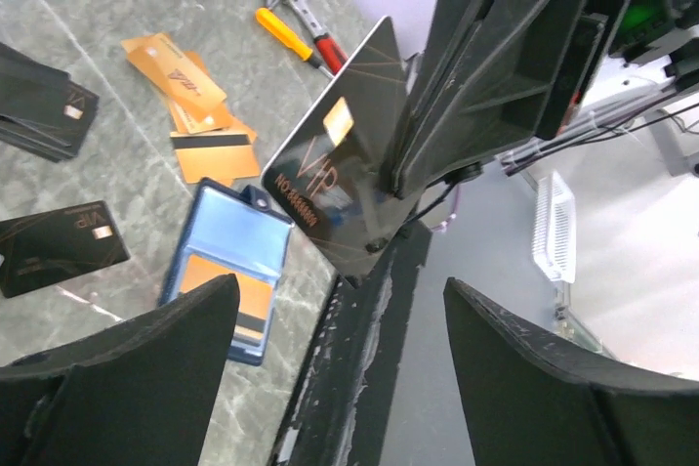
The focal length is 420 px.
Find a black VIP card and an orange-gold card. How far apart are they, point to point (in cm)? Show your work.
Black VIP card: pixel (58, 244), depth ≈ 31.2 cm
Orange-gold card: pixel (158, 59), depth ≈ 40.7 cm
Gap across the image ≈ 18.1 cm
Depth gap = 40.7 − 31.2 = 9.5 cm
Straight-line distance = √(gap across the image² + depth gap²) = √(18.1² + 9.5²) = 20.4 cm
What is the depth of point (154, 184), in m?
0.377
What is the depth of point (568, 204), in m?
0.973
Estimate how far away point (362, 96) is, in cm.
10.9
